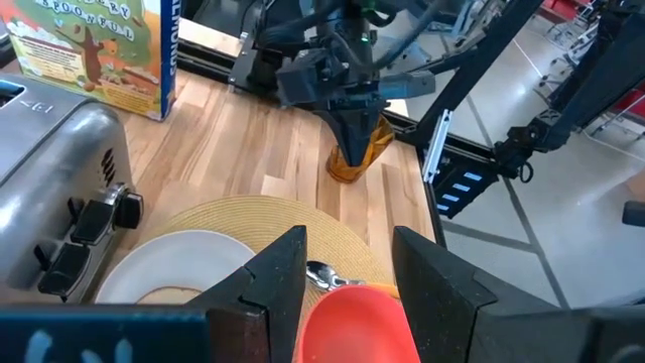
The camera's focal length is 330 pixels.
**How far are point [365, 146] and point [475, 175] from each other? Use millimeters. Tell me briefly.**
It comes to 514 mm.

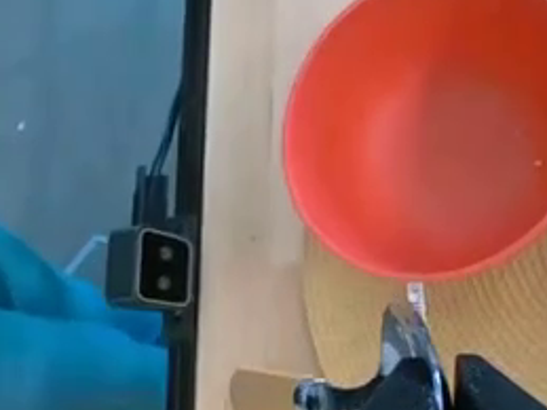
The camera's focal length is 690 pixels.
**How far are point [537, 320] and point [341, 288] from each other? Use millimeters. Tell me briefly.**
It comes to 113 mm.

